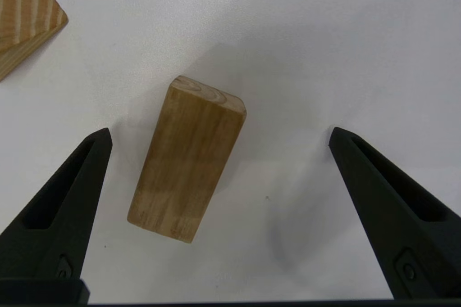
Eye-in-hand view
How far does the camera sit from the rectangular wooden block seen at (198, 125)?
103 millimetres
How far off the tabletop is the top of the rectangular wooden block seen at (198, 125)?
30 millimetres
